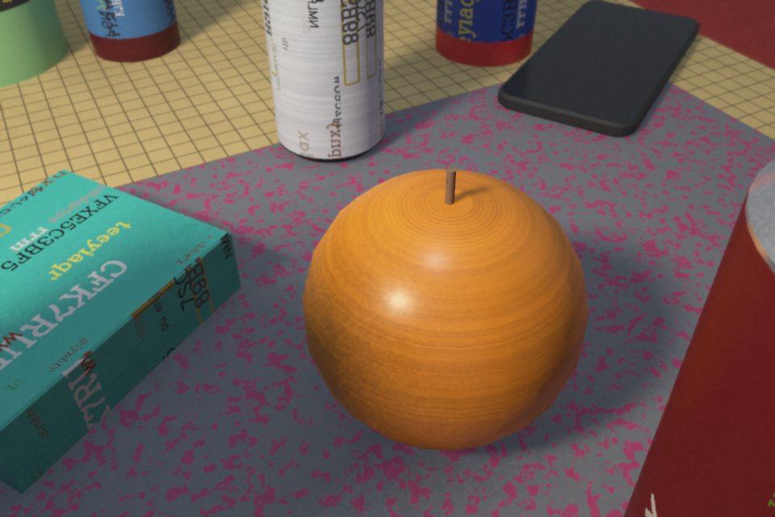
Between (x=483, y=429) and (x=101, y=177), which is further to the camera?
(x=101, y=177)

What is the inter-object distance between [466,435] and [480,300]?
3.9cm

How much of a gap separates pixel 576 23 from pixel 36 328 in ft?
1.18

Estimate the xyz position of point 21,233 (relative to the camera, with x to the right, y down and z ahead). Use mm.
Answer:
(-132, -9, 262)

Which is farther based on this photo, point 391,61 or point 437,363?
point 391,61

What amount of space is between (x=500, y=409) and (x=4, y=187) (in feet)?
0.87

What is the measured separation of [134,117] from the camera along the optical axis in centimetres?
38.4

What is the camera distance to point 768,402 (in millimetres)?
99

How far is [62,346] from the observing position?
22.0 centimetres

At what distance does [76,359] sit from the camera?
0.22m

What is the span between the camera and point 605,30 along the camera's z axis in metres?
0.44

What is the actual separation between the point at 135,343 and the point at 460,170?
11.8 centimetres

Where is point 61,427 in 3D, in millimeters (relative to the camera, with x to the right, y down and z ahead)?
(-98, 51, 218)

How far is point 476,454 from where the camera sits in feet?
0.73

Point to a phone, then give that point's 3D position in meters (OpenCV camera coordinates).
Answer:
(601, 68), at (0.119, -0.105, 0.403)

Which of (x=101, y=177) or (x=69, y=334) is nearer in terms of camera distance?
(x=69, y=334)

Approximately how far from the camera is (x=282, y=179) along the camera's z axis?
1.104 ft

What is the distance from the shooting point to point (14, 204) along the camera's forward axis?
0.904ft
